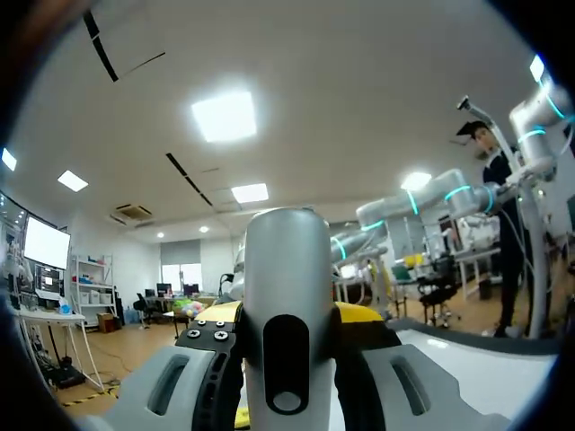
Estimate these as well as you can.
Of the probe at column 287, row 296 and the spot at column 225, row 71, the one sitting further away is the spot at column 225, row 71.
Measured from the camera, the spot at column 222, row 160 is 2.4 m away.
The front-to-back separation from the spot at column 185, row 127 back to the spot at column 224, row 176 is 1.1 m.
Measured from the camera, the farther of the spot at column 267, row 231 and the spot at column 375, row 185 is the spot at column 375, row 185.
